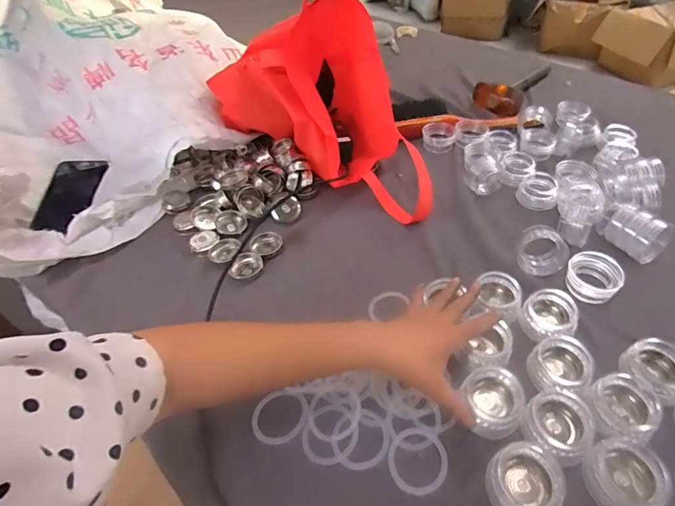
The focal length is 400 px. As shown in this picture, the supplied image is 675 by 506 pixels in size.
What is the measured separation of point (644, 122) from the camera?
0.83 meters

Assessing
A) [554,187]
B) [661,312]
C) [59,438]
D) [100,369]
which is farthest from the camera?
[554,187]

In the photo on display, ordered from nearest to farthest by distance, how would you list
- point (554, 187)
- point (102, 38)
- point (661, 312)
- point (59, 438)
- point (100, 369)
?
point (59, 438)
point (100, 369)
point (661, 312)
point (554, 187)
point (102, 38)

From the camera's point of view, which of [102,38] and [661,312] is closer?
[661,312]

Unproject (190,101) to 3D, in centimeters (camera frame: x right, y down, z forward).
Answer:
(-24.4, -25.9, 70.4)

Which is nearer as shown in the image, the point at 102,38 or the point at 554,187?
the point at 554,187

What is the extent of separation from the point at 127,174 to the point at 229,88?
0.21 metres

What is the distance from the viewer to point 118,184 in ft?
2.21

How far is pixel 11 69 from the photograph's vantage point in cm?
85.3

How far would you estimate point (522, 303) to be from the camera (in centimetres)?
47.7

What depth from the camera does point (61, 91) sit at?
809 millimetres

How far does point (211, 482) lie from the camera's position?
15.68 inches

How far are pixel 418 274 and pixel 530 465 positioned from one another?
0.844 feet

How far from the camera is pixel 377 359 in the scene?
38.0 cm

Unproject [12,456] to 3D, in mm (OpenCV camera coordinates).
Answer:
(-147, 92, 212)

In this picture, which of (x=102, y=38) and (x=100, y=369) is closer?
(x=100, y=369)

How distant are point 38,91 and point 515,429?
97.9 cm

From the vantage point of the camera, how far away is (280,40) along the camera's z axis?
0.69 m

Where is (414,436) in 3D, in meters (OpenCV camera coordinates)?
(0.079, 0.180, 0.402)

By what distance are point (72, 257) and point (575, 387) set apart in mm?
656

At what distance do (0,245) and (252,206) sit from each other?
325 millimetres

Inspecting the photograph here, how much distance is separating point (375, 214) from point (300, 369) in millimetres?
320

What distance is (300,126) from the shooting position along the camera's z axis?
70.4cm
